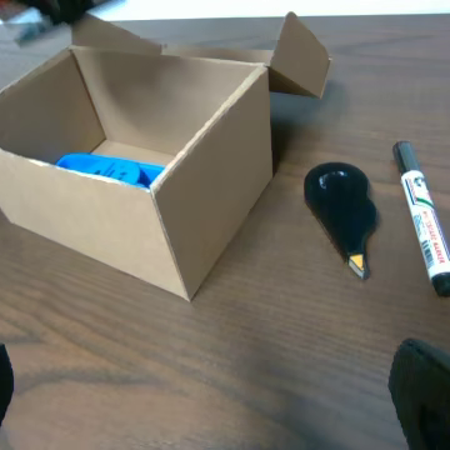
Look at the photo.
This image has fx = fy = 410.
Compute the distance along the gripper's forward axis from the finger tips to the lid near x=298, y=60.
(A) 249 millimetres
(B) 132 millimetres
(A)
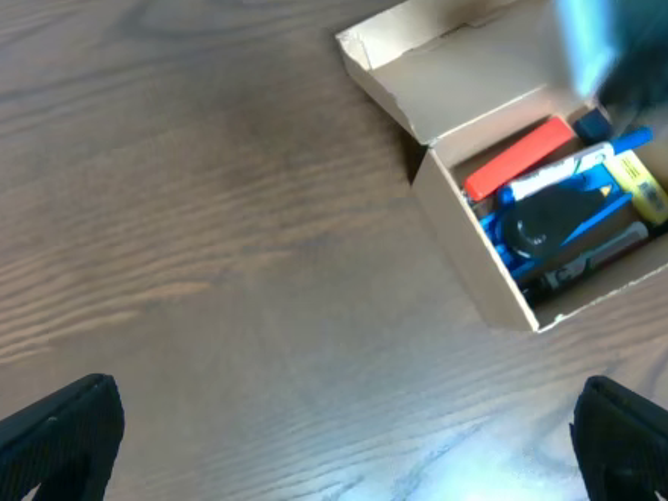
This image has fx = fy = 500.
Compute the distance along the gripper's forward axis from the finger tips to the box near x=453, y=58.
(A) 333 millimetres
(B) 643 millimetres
(A)
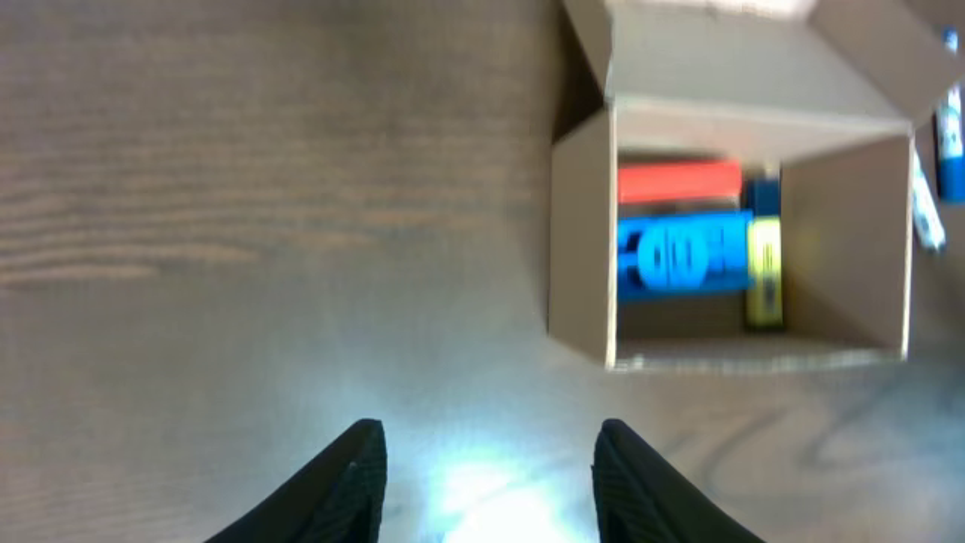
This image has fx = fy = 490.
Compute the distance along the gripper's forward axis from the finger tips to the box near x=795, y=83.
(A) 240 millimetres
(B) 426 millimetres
(A)
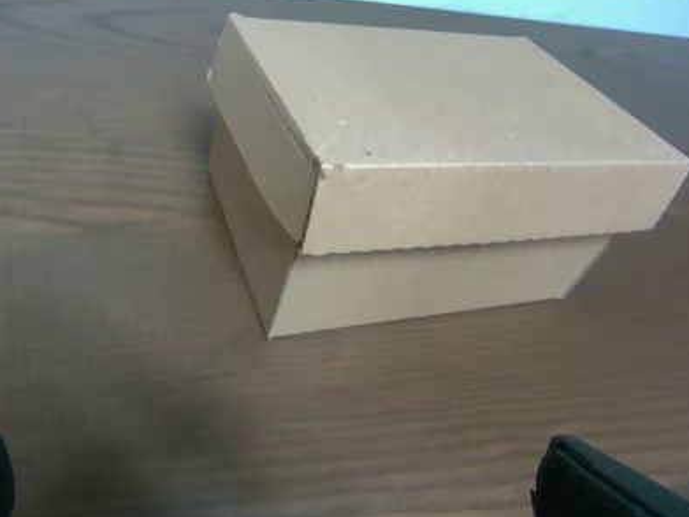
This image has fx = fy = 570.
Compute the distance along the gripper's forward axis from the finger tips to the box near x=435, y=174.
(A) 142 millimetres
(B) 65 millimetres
(A)
